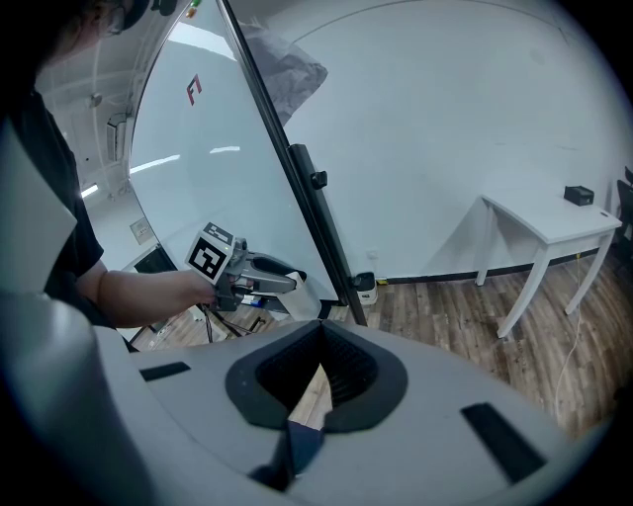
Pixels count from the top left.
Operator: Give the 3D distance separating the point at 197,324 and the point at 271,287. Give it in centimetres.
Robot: About 267 centimetres, straight-line.
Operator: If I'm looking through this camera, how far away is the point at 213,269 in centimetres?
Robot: Approximately 21 centimetres.
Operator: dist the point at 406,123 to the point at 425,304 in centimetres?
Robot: Roughly 134 centimetres.
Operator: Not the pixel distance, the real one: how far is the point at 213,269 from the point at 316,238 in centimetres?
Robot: Straight line: 18 centimetres.
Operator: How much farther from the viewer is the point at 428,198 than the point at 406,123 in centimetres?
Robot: The gap is 20 centimetres.
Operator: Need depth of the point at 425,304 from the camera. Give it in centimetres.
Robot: I'd say 105 centimetres.
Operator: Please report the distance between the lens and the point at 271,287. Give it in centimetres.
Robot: Maybe 26 centimetres.
